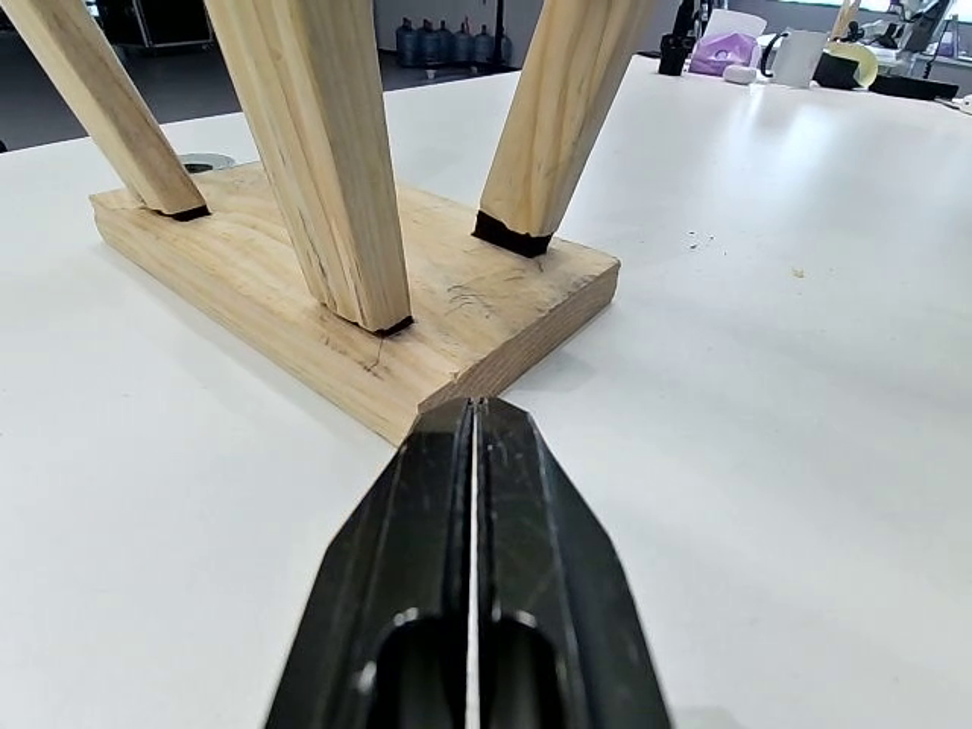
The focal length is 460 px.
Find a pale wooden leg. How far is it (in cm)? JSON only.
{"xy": [69, 44], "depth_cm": 17.0}
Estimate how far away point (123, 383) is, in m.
0.17
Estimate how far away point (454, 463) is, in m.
0.07
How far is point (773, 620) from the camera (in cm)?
12.0
